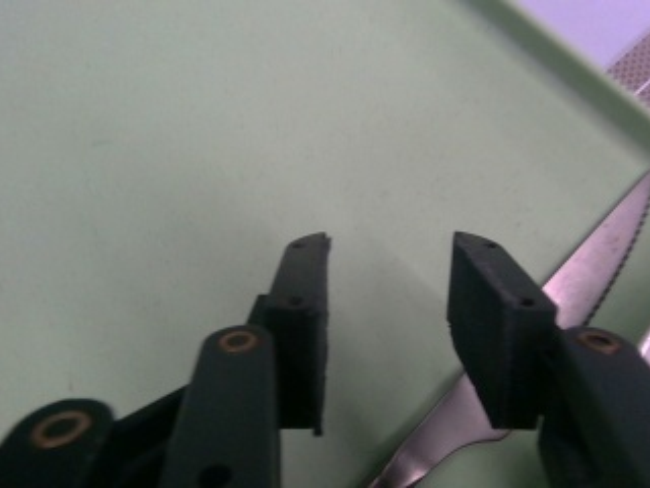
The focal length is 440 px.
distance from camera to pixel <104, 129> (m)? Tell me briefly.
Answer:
Seen from the camera, pixel <104, 129> lies at a depth of 0.178 m.
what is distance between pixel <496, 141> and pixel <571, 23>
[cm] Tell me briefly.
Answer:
Pixel <571, 23> lies at a distance from pixel <496, 141> of about 5.2 cm.
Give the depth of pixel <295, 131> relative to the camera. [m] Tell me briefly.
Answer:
The distance from the camera to pixel <295, 131> is 0.162 m.
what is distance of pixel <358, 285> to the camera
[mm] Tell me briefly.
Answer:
In camera coordinates, pixel <358, 285> has a depth of 147 mm.
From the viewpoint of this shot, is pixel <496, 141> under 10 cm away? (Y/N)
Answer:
N
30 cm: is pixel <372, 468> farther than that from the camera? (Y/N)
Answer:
N
